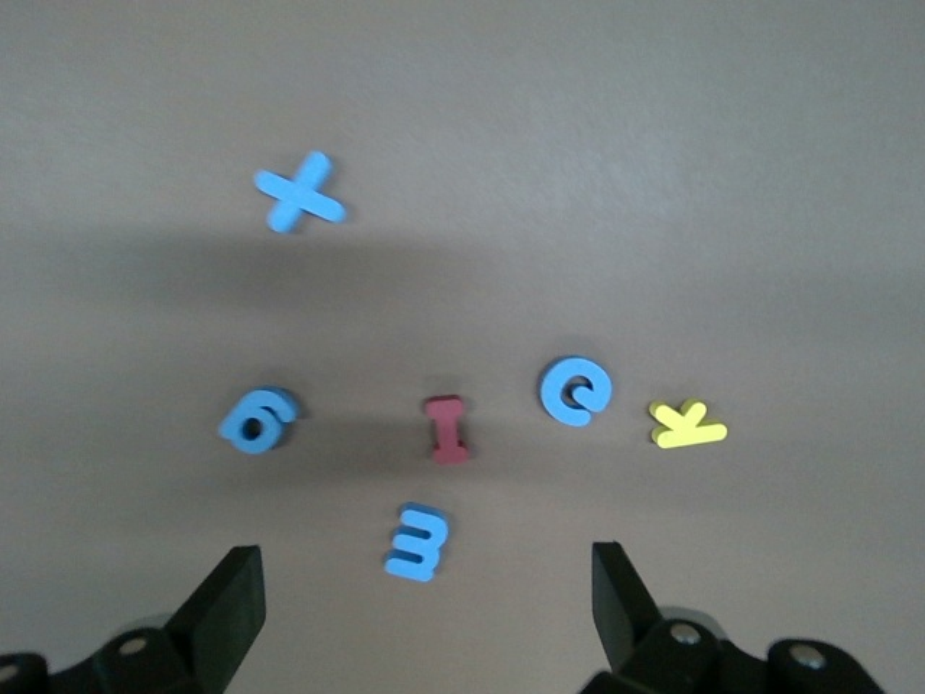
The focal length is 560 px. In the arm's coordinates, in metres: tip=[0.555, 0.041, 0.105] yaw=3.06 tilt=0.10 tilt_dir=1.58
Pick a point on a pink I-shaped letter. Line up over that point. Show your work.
Pink I-shaped letter: at (444, 408)
Spot straight below the gripper: (438, 436)
Gap right in the image ≈ 0.003 m
Gap up in the image ≈ 0.013 m
Image right, in the arm's axes = (cos(yaw), sin(yaw)) = (cos(3.06), sin(3.06)) = (-0.997, 0.082)
Image up, in the arm's axes = (-sin(yaw), cos(yaw)) = (-0.082, -0.997)
Move = gap right × image right + gap up × image up = 0.003 × (-0.997, 0.082) + 0.013 × (-0.082, -0.997) = (-0.004, -0.013) m
Target = tip + move = (0.555, 0.041) + (-0.004, -0.013) = (0.551, 0.028) m
Length of the move = √((-0.004)² + (-0.013)²) = 0.014 m
Lined up before moving (within 0.02 m)? 0.014 < 0.02, so yes
